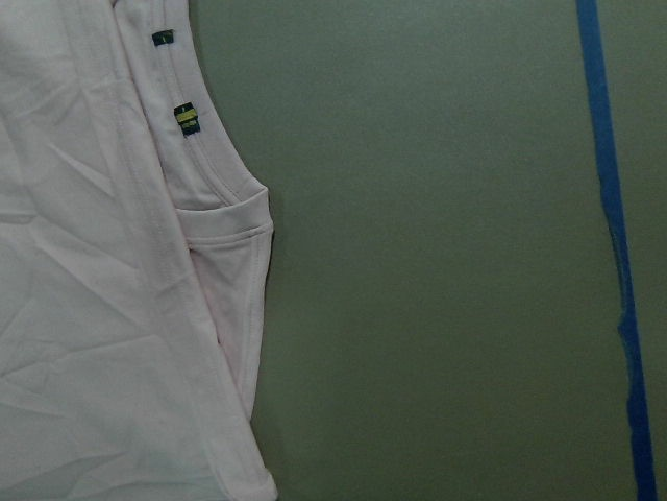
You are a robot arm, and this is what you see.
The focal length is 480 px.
Q: How far does pixel (x=528, y=126) lie from the point of view of this shot (mm)? Return JSON.
A: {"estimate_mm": 257}
Q: Could you tell me how far apart pixel (x=634, y=224) and pixel (x=528, y=126) really are (mm)? Return JSON.
A: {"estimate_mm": 75}
Q: Let me know the depth of pixel (x=78, y=347). Measure in mm. Return JSON.
A: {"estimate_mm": 302}
Q: If I'm looking through this camera, how far away is pixel (x=638, y=409) (mm)? Return JSON.
A: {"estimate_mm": 255}
Q: Where along the depth axis is pixel (x=49, y=206), counting from the camera (mm)? Return JSON.
A: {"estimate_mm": 300}
